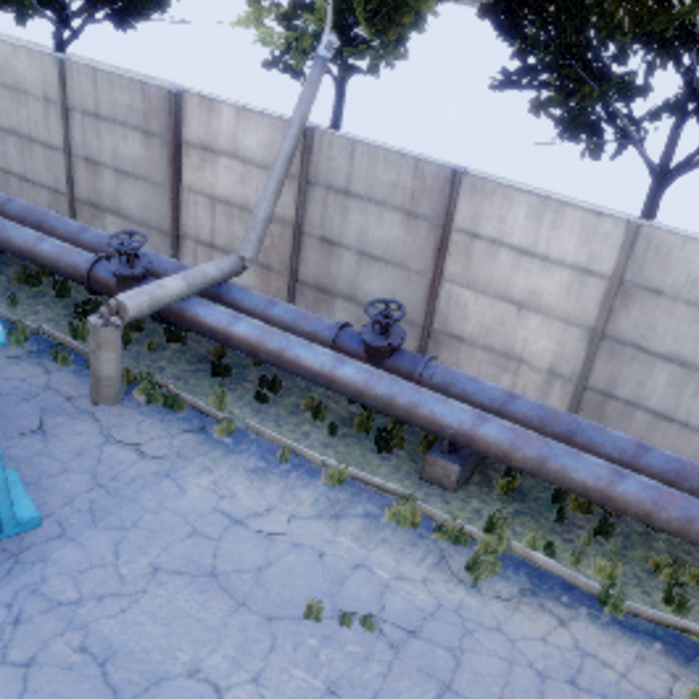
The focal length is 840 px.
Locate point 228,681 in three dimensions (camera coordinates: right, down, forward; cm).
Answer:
(-132, 363, 878)

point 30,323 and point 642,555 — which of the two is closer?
point 642,555

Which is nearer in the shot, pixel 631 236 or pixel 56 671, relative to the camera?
pixel 56 671

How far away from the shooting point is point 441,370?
518 inches

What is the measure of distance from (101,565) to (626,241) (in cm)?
882

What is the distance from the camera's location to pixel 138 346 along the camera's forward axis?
1513cm

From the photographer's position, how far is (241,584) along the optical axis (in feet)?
33.2

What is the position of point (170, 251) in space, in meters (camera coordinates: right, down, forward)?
(-3.75, -1.92, 17.89)

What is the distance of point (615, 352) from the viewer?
13659 mm

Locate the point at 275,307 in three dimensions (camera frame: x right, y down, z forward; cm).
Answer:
(-126, -62, 1441)

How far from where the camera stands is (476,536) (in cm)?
1126

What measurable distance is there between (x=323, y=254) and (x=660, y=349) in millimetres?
6226

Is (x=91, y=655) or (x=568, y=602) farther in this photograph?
(x=568, y=602)

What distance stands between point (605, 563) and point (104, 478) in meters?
6.96

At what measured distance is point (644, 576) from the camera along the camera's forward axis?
447 inches

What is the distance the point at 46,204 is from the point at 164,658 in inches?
519

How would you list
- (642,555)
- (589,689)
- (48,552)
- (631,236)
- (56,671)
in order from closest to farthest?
(56,671)
(589,689)
(48,552)
(642,555)
(631,236)

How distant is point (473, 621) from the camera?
1011 cm

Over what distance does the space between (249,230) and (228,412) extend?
133 inches

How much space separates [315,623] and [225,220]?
9.38 metres

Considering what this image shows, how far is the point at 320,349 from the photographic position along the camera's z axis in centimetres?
1317

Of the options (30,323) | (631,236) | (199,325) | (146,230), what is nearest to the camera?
(631,236)

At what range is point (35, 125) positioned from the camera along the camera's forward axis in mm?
18563
